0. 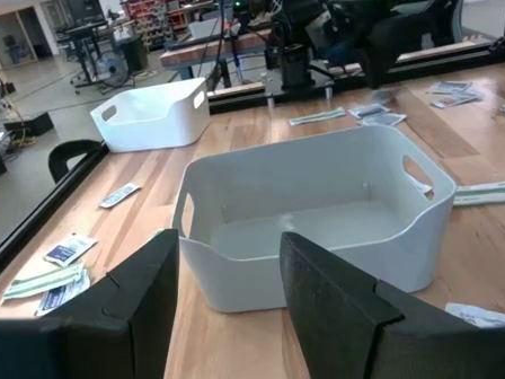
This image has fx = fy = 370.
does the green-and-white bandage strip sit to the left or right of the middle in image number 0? Left.
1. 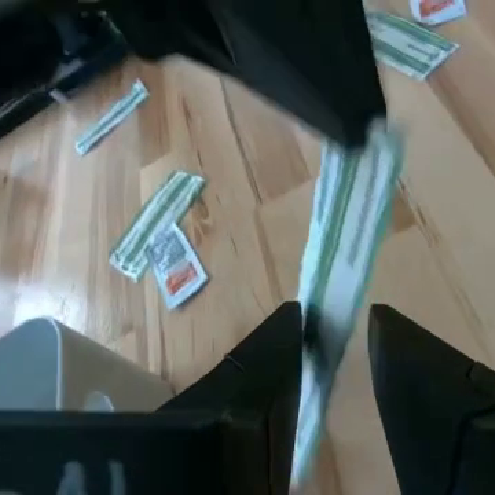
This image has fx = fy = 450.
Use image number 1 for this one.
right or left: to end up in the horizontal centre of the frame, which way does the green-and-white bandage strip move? Right.
